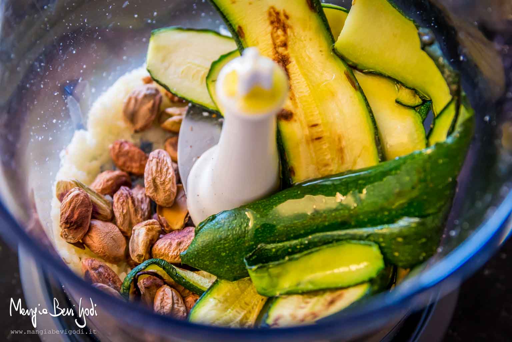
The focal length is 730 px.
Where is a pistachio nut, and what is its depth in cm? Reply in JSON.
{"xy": [93, 196], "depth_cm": 23.6}
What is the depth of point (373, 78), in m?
0.22
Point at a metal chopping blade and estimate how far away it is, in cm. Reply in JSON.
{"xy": [196, 138], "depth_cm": 25.2}
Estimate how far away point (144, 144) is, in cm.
26.4
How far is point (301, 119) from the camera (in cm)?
21.4
